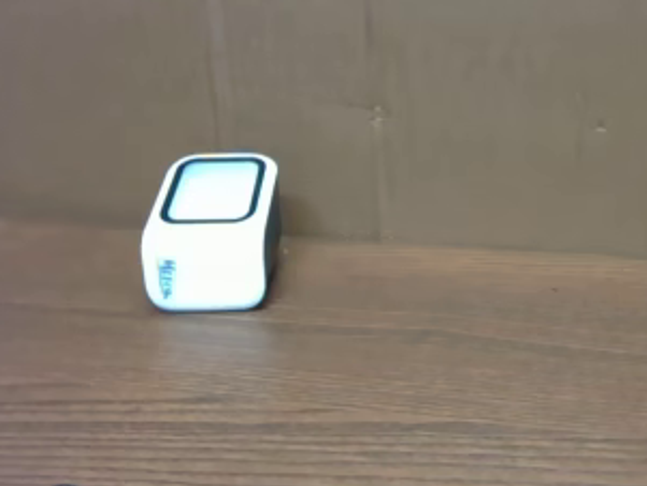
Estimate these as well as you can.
[request] Note to self: check how much farther point (190, 149) is from the camera than point (26, 315). I need it in centimetres. Round it. Answer in JSON.
[reply] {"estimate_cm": 12}
[request] What's the camera depth reading for point (233, 446)? I need it in centimetres. Round it. Answer in JSON.
[reply] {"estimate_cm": 40}
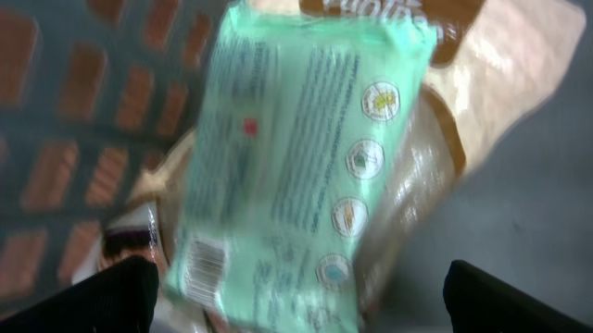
[request] What's the camera depth reading for point (102, 67)? I need it in centimetres. Round it. Answer in JSON.
[reply] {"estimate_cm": 11}
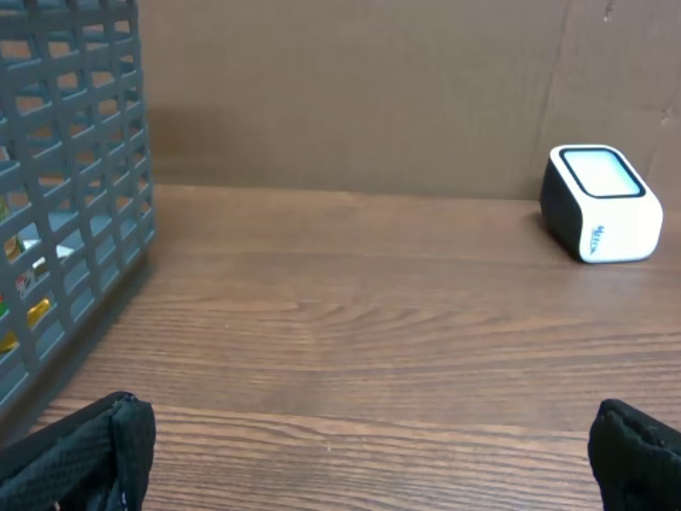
[request] What's the camera depth reading for point (13, 389)? I need it in centimetres. Round it. Answer in JSON.
[reply] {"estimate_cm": 26}
